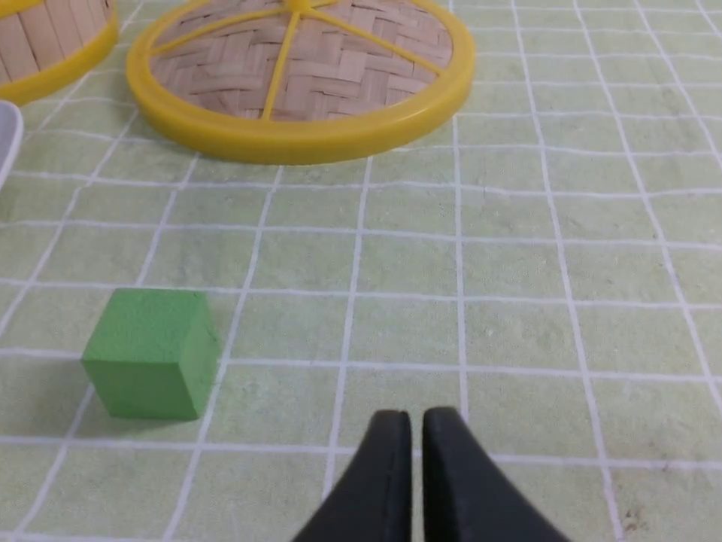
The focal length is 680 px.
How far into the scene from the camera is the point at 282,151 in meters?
0.375

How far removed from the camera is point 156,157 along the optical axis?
15.23 inches

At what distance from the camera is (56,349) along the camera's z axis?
0.284 metres

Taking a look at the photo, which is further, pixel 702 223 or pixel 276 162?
pixel 276 162

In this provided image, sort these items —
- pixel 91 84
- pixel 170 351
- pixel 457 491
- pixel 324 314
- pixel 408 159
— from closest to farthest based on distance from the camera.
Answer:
pixel 457 491
pixel 170 351
pixel 324 314
pixel 408 159
pixel 91 84

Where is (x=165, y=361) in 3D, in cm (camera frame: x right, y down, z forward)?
(-6.6, 3.1, 23.3)

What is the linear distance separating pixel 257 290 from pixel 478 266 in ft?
0.333

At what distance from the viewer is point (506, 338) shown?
0.282 m

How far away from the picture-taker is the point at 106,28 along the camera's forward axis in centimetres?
48.1

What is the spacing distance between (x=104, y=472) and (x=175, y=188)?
0.166 meters

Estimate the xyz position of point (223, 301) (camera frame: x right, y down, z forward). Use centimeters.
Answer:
(-6.0, 1.3, 30.2)

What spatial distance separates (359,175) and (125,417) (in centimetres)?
17.6

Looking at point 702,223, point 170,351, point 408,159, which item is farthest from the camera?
point 408,159

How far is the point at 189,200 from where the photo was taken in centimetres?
35.3

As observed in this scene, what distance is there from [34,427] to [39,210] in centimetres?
13.6

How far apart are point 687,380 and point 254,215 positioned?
0.687ft

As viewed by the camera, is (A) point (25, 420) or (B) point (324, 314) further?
(B) point (324, 314)

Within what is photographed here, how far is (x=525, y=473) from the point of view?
0.237 metres

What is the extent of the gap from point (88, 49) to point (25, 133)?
0.089m

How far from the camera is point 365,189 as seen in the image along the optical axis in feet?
1.175

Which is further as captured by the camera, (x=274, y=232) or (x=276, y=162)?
(x=276, y=162)

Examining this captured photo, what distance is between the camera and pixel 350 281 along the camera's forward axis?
0.309 m

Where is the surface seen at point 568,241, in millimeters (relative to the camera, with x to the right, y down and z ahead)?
(100, -14, 326)
